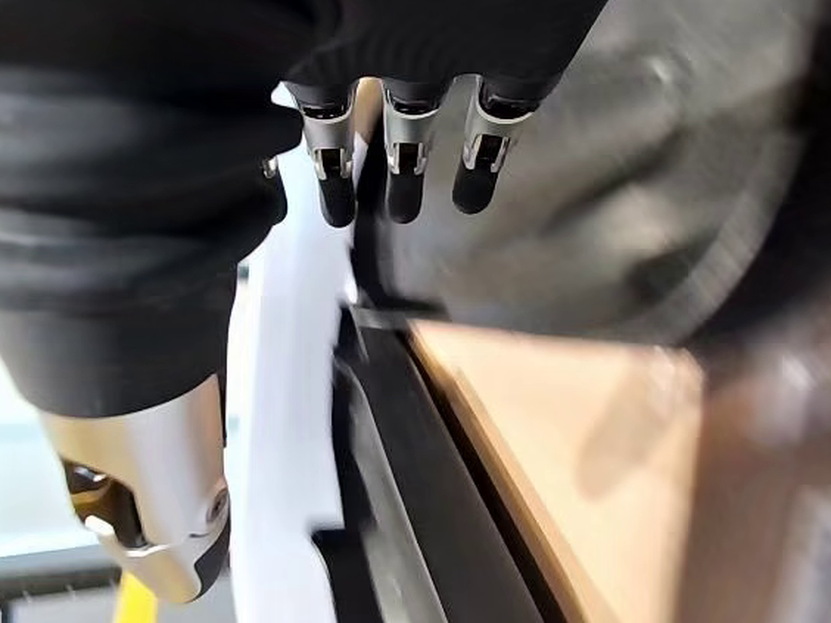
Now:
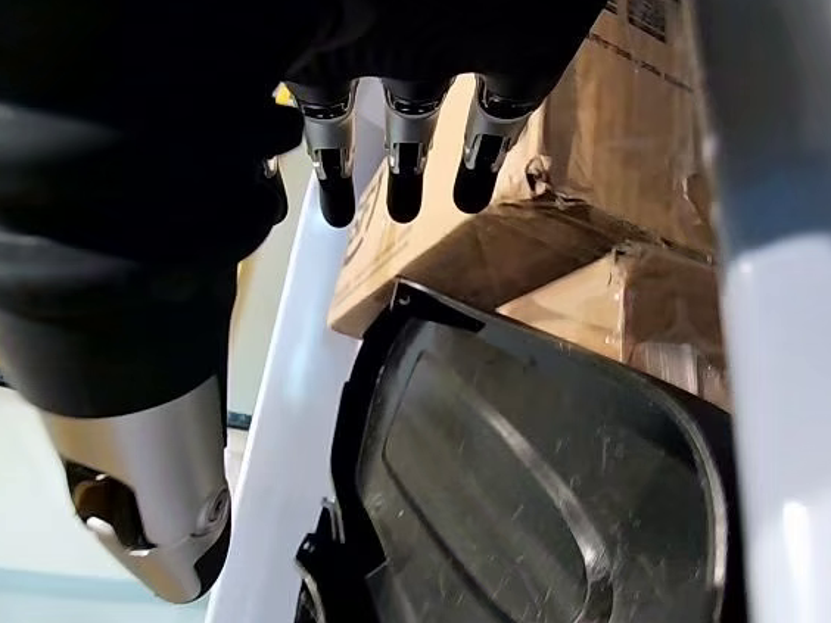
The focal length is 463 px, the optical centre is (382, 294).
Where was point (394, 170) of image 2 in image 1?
on the gripper
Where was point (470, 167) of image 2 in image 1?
on the gripper
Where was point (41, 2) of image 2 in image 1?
on the gripper
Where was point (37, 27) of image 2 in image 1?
on the gripper
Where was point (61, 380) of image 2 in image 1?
on the gripper
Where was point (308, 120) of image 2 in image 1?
on the gripper
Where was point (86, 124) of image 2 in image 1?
on the gripper
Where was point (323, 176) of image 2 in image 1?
on the gripper
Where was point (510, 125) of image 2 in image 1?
on the gripper
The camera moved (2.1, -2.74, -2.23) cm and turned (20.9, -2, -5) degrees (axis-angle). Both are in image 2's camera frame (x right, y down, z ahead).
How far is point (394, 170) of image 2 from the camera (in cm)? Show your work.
Match in image 1: it moves with the camera, so can't triangulate
Depth ≈ 17.4 cm
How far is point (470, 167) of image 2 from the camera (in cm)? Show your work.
Match in image 1: it moves with the camera, so can't triangulate
Depth ≈ 15.7 cm
